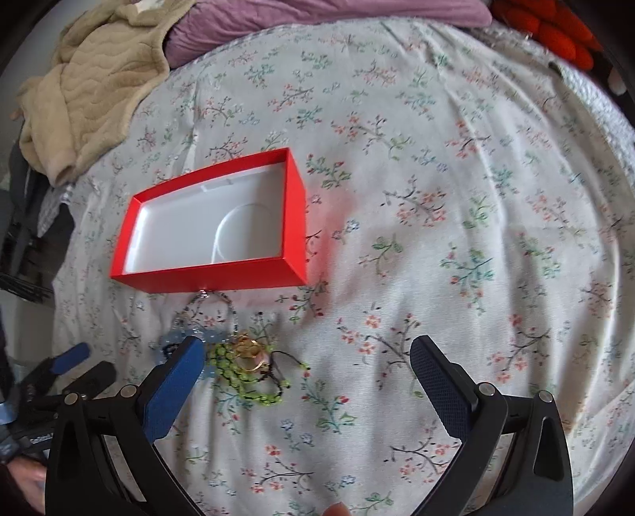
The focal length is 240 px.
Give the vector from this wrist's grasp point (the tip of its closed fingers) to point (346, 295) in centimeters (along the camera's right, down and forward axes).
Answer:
(2.4, -1.8, 4.2)

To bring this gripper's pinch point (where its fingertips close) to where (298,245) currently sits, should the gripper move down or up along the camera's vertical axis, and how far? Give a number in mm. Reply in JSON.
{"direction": "up", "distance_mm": 53}

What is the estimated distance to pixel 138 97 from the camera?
0.33 m

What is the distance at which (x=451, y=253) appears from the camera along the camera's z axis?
6.39 inches

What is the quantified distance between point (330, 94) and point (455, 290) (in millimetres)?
255

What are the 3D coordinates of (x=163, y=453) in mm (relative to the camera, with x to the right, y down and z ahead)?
(-150, 188, 162)

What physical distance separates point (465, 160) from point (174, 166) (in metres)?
0.34

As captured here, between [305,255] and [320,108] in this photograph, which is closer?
[305,255]

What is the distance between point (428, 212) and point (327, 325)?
119 mm

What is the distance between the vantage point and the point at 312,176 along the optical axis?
0.720 feet

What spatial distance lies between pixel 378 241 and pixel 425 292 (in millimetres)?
52

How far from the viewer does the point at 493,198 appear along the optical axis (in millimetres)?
163

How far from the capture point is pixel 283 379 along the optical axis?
17.0cm

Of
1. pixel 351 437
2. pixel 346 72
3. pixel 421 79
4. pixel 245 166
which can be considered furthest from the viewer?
pixel 346 72

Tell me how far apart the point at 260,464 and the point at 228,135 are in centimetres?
34.9

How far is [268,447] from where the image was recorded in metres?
0.15

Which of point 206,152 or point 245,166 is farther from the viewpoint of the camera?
point 206,152

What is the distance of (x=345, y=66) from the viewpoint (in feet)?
0.78

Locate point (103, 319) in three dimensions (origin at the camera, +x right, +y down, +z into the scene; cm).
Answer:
(-27.2, 6.6, 23.1)

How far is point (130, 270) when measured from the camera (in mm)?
192

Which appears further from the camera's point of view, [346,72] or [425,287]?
[346,72]

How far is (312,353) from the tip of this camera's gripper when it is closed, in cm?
4.6

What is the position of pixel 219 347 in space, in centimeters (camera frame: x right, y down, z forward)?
(-7.3, 6.3, 17.9)

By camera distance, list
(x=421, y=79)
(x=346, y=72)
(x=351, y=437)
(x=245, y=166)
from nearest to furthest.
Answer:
(x=351, y=437) → (x=245, y=166) → (x=421, y=79) → (x=346, y=72)

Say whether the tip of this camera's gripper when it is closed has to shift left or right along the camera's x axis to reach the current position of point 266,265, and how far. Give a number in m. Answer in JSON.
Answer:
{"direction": "left", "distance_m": 0.028}

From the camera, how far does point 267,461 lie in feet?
0.49

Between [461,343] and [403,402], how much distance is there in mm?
58
